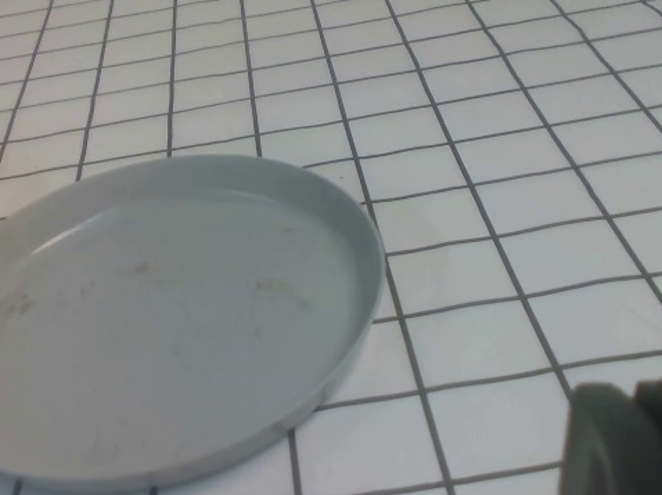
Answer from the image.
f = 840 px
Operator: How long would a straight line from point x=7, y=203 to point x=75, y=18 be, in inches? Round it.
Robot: 9in
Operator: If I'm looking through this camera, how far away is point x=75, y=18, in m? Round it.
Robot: 0.62m
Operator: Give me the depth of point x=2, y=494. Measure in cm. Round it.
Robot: 29cm
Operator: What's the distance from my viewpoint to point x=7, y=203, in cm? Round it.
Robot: 44cm
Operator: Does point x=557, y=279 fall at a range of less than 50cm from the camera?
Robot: yes
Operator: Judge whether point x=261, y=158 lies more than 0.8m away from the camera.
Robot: no
